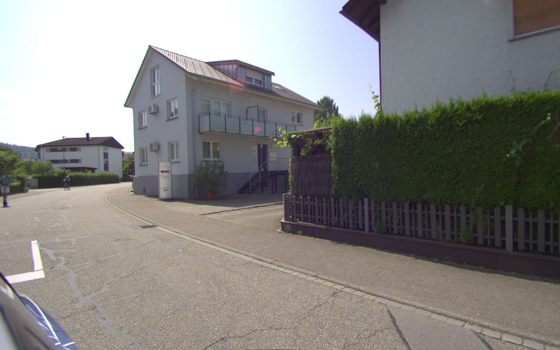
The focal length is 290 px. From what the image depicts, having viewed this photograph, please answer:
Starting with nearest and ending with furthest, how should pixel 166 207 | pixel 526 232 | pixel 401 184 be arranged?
pixel 526 232 < pixel 401 184 < pixel 166 207

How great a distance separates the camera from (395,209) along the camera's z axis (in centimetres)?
540

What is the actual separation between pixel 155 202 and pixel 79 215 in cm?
466

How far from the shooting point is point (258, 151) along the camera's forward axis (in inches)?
864

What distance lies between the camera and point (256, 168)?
21765mm

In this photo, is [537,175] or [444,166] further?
[444,166]

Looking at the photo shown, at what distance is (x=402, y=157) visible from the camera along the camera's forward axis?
5.30m

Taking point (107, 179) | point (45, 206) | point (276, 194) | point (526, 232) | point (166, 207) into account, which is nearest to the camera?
point (526, 232)

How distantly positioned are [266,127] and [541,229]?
17676mm

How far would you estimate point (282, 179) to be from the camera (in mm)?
23890

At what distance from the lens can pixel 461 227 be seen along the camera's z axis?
474cm

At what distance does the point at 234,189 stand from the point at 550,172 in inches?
692

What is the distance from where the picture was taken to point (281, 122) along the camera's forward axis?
78.7ft

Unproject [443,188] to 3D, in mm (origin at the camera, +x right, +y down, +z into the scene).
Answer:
(2809, 232, 4877)

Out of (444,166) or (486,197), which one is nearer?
(486,197)

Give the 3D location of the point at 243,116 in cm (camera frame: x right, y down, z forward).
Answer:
(-231, -403, 2092)

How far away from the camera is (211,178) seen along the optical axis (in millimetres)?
18698

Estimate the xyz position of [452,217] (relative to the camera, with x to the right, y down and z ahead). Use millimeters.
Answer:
(3003, 712, 4937)

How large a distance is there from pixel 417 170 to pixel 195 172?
14.7 meters

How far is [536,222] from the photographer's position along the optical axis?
4162 mm

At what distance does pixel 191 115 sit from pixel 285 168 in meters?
9.22

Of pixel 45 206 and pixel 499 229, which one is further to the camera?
pixel 45 206

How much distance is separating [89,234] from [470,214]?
9.08m
